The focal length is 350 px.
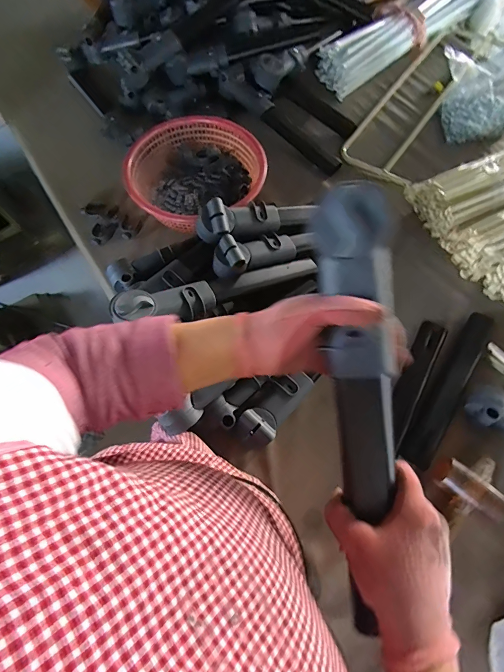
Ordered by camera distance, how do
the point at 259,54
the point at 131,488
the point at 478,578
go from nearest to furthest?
the point at 131,488 < the point at 478,578 < the point at 259,54

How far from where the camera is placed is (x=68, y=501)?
6.77 inches

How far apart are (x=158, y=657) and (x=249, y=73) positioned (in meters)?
1.096

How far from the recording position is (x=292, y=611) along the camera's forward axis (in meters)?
0.220

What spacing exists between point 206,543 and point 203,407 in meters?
0.375

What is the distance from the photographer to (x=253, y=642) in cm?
19.1

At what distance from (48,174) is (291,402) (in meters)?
1.048

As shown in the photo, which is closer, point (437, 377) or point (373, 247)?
point (373, 247)

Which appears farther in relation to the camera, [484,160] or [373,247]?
[484,160]

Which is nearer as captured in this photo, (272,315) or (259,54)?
(272,315)

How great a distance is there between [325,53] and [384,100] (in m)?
0.203

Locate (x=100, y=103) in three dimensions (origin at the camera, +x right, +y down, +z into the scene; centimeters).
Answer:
(-47.9, -73.3, 111.2)

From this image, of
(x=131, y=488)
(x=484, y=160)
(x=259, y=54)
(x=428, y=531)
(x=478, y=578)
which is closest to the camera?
(x=131, y=488)

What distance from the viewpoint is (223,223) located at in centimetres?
64.0

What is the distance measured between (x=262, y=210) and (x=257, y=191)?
6.8 centimetres

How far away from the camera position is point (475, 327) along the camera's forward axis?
69.8 centimetres

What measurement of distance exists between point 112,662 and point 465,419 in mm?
630

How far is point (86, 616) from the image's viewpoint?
147mm

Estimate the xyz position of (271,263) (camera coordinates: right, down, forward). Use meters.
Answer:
(0.037, -0.140, 0.681)

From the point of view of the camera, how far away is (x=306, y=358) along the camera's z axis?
33.0 cm

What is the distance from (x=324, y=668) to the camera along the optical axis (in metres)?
0.212

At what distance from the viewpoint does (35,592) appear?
0.142 m

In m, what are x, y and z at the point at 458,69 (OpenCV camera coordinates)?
(0.557, -0.721, 0.953)
